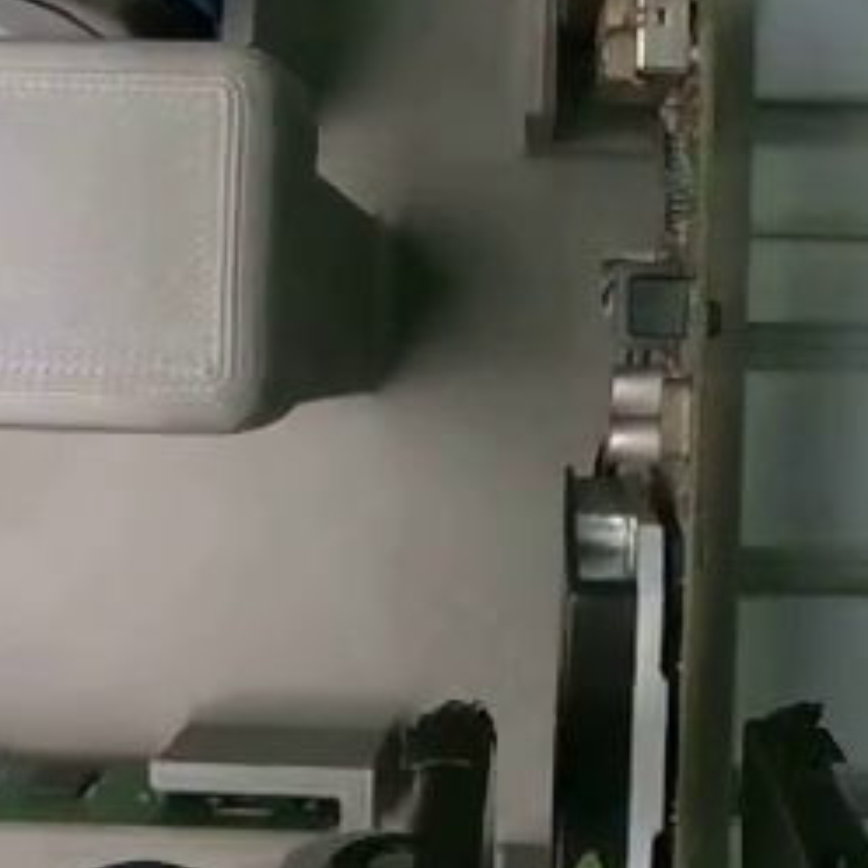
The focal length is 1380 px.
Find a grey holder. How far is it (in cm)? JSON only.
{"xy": [127, 250], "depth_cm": 9.9}
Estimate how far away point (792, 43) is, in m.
0.244
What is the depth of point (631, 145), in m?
0.236
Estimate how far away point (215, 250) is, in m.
0.099
